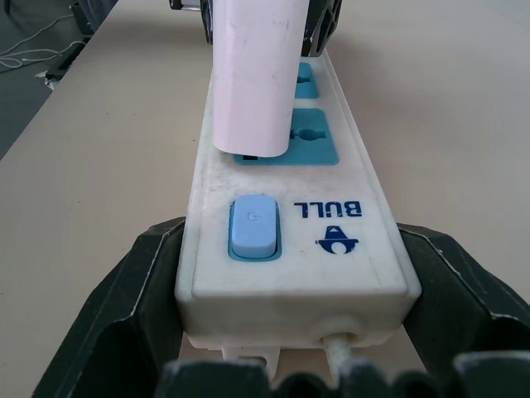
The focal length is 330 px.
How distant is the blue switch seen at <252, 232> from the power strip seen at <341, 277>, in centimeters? About 2.3 centimetres.
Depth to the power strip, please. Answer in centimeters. Depth: 7.5 centimetres.
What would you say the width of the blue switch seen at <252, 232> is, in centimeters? Somewhere near 1.1 centimetres.
